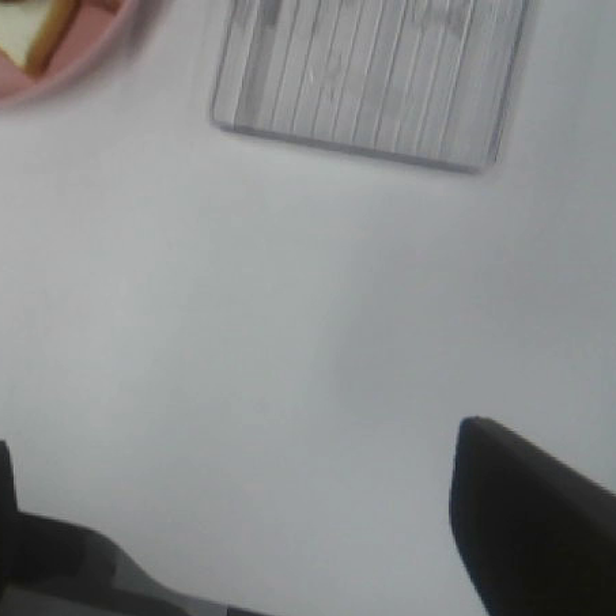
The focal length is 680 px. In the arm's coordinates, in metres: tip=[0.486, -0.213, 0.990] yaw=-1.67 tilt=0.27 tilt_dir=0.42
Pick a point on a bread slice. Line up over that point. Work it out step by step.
Bread slice: at (25, 27)
Going straight down, the gripper lands at: (271, 302)
Error right in the image ≈ -0.128 m
Error up in the image ≈ 0.139 m
Image right, in the arm's axes = (cos(yaw), sin(yaw)) = (cos(-1.67), sin(-1.67)) = (-0.099, -0.995)
Image up, in the arm's axes = (-sin(yaw), cos(yaw)) = (0.995, -0.099)
Move = error right * image right + error up * image up = -0.128 * (-0.099, -0.995) + 0.139 * (0.995, -0.099) = (0.151, 0.114) m
Goal = tip + move = (0.486, -0.213) + (0.151, 0.114) = (0.637, -0.099) m
Length of the move = sqrt(0.151^2 + 0.114^2) = 0.189 m
Lined up before the move (within 0.02 m)? 0.189 >= 0.02, so no
